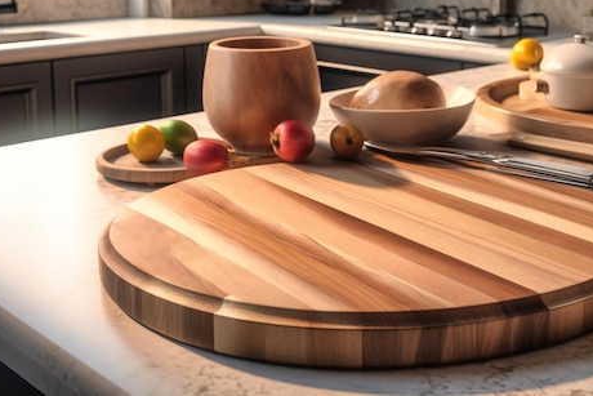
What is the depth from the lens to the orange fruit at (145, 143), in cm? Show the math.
Opposite edges: (145, 124), (145, 162)
Real span parallel to the image plane ≈ 4.8 cm
Apparent span = 162 - 124 = 38 px
Focal length ≈ 940 px
Depth = focal length * real span / apparent span = 940 * 4.8 / 38 = 118.7 cm
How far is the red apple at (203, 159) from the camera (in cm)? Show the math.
Opposite edges: (182, 156), (228, 156)
Real span parallel to the image plane ≈ 5.5 cm
Apparent span = 228 - 182 = 46 px
Depth = focal length * real span / apparent span = 940 * 5.5 / 46 = 112.4 cm
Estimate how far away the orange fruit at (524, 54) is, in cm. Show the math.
Opposite edges: (510, 54), (543, 54)
Real span parallel to the image plane ≈ 7.2 cm
Apparent span = 543 - 510 = 33 px
Depth = focal length * real span / apparent span = 940 * 7.2 / 33 = 205.1 cm
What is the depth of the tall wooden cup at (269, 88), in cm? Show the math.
Opposite edges: (202, 91), (321, 91)
Real span parallel to the image plane ≈ 15.3 cm
Apparent span = 321 - 202 = 119 px
Depth = focal length * real span / apparent span = 940 * 15.3 / 119 = 120.9 cm
